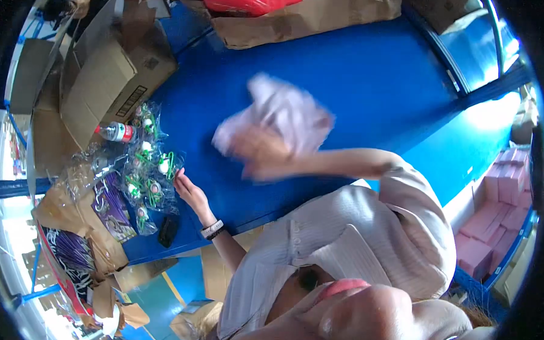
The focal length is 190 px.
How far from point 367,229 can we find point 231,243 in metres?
0.370

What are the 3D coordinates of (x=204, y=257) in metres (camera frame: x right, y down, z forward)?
(-0.319, 0.424, 0.787)

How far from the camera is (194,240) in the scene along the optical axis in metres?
0.494

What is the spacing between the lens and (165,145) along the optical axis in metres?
0.496

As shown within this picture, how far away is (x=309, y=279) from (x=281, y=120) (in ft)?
1.077

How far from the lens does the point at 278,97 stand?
1.387 ft

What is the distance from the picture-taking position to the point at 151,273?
1.349m

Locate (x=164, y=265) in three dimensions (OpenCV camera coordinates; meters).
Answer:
(-1.173, 1.072, 1.615)

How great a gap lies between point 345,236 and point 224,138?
355 millimetres

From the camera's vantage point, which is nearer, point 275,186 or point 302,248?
point 302,248

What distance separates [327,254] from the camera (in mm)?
195

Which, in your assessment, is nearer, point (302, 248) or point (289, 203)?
point (302, 248)

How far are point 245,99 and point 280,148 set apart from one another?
0.162 m

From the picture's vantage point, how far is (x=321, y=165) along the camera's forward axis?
14.47 inches

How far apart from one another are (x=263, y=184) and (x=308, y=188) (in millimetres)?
99

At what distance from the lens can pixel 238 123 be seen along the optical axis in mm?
440

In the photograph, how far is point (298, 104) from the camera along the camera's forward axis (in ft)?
1.369

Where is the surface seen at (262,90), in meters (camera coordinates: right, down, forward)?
(-0.022, -0.197, 0.432)

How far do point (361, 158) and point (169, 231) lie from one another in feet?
1.799

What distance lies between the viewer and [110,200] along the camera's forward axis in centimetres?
49.2
